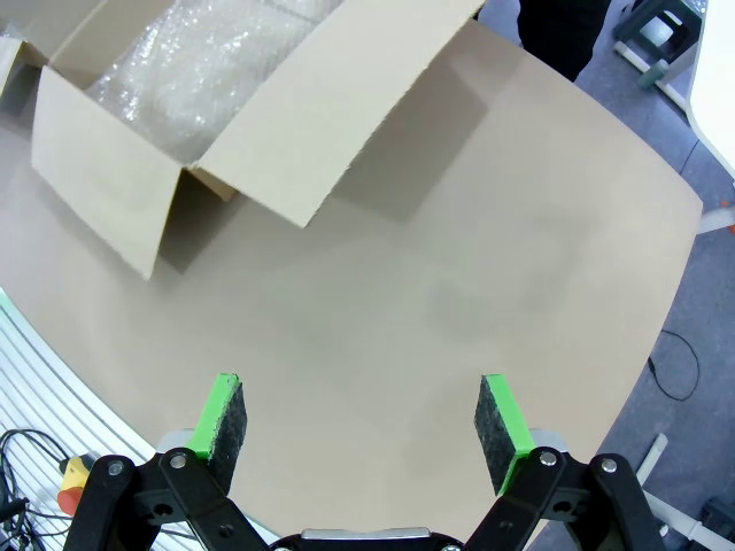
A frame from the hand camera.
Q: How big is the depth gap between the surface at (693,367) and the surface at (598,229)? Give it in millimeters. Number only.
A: 806
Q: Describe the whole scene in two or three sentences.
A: An open cardboard box with clear plastic wrapping inside sits on a plain beige tabletop. A black gripper with two green-edged fingers reaches in from the bottom of the view. Around the table there is a grey-blue floor with cables, and a ridged pale metallic surface with a red and yellow button on it.
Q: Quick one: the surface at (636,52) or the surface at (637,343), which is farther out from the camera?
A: surface at (636,52)
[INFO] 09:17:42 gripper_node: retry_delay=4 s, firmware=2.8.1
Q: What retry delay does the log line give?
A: 4 s
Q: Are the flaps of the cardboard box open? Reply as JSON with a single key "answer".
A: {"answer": "yes"}
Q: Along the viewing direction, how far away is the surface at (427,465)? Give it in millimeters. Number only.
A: 376
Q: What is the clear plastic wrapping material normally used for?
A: It is normally used to protect items during packing and shipping.
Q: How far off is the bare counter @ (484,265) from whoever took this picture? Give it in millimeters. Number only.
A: 394
